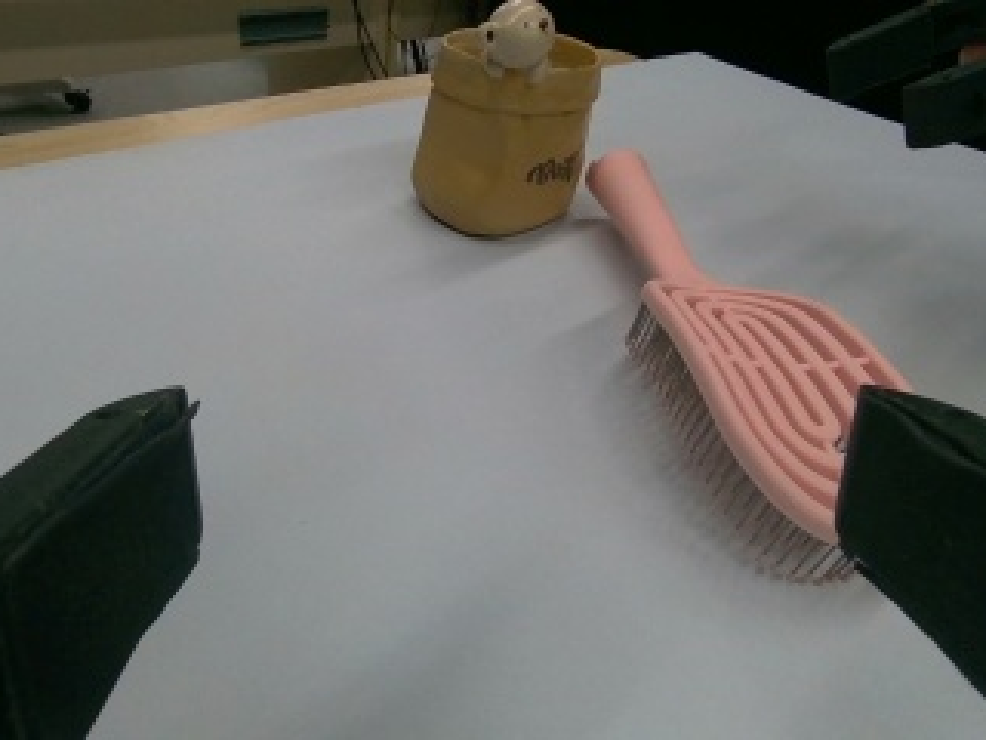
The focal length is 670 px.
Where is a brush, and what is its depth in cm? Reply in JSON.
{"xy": [756, 362], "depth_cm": 20.8}
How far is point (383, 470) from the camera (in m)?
0.203
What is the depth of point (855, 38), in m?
0.280
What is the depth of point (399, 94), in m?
0.513
